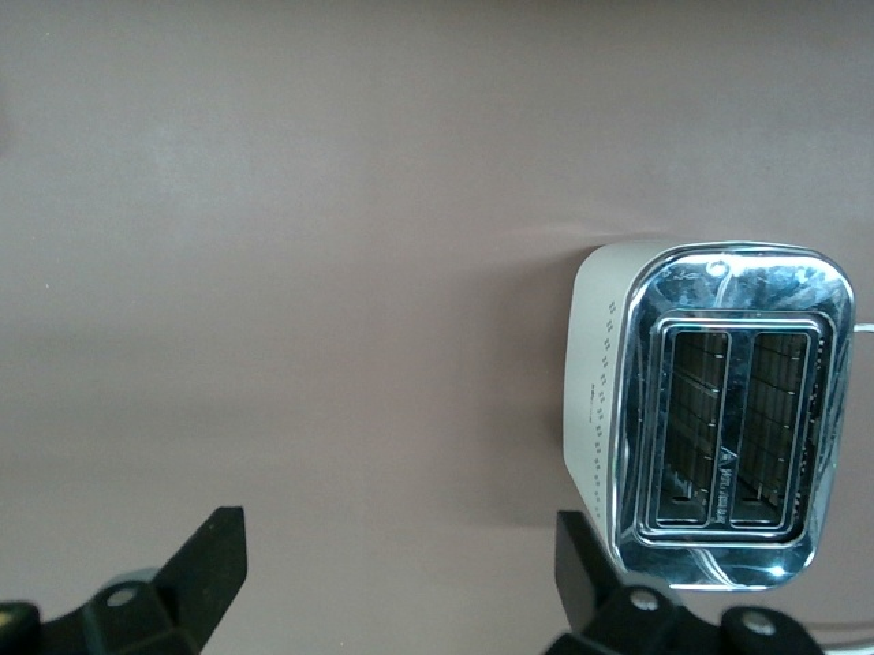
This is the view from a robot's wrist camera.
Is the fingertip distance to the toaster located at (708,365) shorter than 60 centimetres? Yep.
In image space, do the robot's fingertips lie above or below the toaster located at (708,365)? Below.
